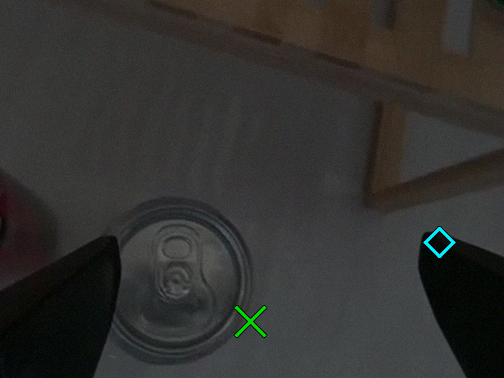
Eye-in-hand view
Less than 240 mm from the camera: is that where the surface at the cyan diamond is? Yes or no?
yes

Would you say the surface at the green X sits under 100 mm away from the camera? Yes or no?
no

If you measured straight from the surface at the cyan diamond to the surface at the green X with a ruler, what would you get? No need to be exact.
I'd say 192 mm.

